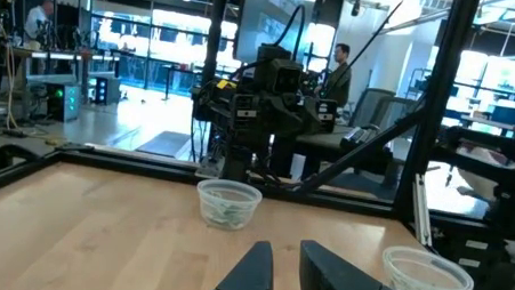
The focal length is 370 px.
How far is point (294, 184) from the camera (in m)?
0.799
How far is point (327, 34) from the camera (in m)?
4.982
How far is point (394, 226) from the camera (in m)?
0.742
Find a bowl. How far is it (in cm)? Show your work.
Pixel: (220, 208)
Endpoints: (200, 204), (257, 204)
Size in pixels = 257 - 200 = 57 px
Actual size ~ 9.1 cm
Distance from the camera = focal length * actual size / size in pixels = 370 * 9.1 / 57 = 59.1 cm
